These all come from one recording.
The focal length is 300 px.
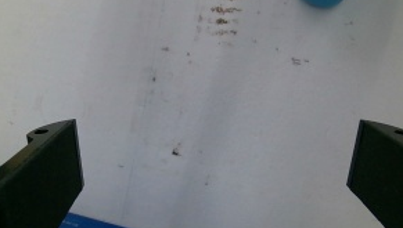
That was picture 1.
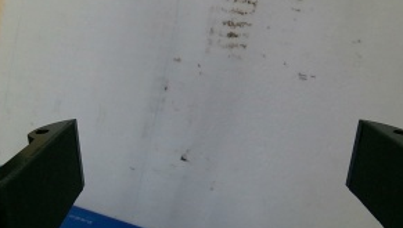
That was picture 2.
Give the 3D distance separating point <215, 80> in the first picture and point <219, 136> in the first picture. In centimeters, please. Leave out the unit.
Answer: 5.4
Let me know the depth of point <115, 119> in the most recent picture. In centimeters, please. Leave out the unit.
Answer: 32.3
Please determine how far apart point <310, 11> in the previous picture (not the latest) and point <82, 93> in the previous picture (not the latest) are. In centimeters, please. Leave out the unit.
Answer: 23.8
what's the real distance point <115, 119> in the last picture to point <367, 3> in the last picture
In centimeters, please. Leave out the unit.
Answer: 27.5
